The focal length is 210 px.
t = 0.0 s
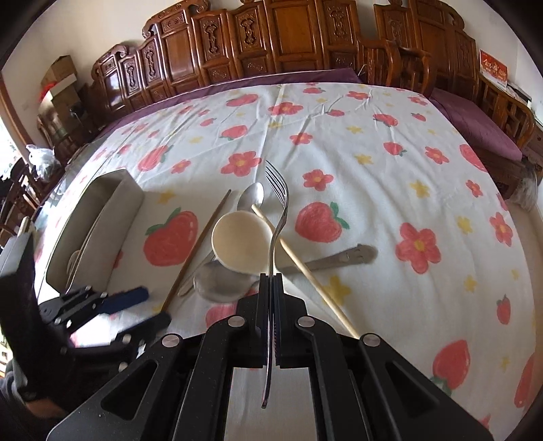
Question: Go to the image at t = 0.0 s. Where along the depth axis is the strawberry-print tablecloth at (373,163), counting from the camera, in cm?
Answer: Somewhere near 23.8 centimeters.

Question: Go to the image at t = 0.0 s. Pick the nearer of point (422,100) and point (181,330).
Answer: Point (181,330), by the look of it.

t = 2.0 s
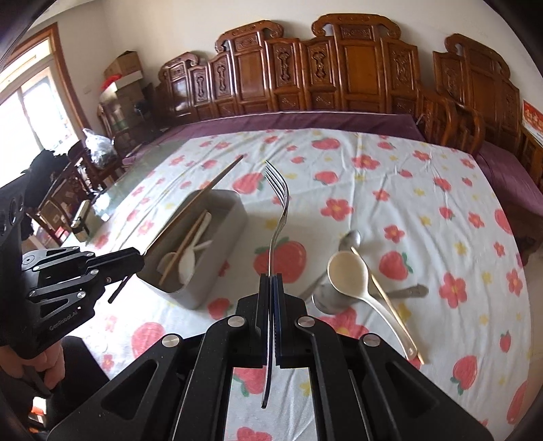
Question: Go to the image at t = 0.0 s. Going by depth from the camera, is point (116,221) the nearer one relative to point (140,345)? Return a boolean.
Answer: false

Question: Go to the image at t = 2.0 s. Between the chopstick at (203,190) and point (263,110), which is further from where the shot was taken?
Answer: My answer is point (263,110).

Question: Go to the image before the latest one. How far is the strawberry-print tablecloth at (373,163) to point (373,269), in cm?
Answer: About 14.7 centimeters.

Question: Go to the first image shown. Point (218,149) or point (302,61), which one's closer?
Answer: Point (218,149) is closer to the camera.

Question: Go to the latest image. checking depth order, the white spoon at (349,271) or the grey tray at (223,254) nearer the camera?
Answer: Closer: the white spoon

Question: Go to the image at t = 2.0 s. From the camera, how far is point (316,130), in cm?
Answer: About 59.4 centimeters.

